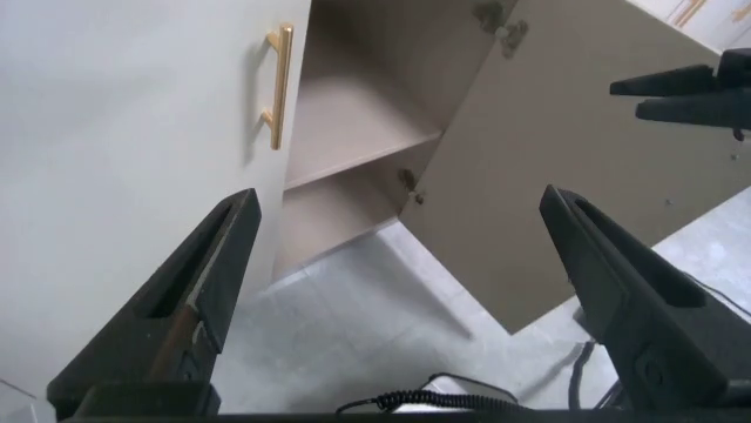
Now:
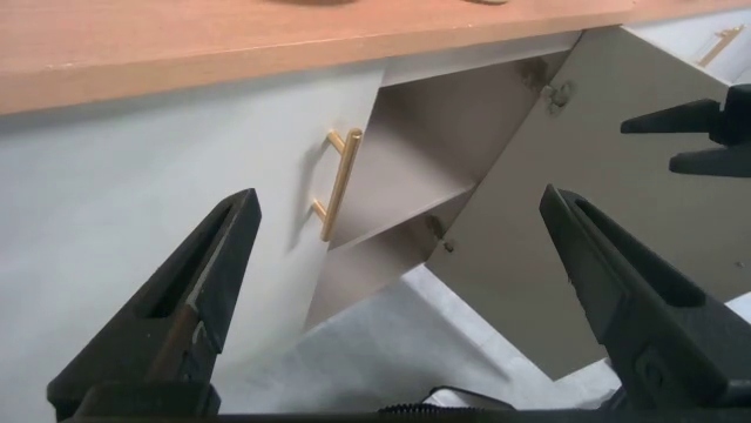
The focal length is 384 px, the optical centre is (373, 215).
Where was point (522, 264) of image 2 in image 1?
[493, 216]
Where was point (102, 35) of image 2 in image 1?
out of view
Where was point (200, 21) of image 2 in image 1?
out of view
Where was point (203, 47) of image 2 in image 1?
out of view
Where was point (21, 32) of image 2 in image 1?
out of view
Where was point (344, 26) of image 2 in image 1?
out of view
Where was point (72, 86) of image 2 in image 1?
out of view
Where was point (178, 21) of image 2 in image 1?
out of view
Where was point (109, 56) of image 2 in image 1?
out of view
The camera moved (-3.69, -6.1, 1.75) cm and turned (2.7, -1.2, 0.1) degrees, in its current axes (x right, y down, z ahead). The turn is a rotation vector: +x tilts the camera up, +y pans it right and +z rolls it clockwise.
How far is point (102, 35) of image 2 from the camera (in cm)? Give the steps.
Match in image 1: out of view, so can't triangulate
Depth by eye ≈ 16.8 cm
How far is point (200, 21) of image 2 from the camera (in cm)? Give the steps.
Match in image 1: out of view, so can't triangulate
Depth by eye ≈ 19.7 cm
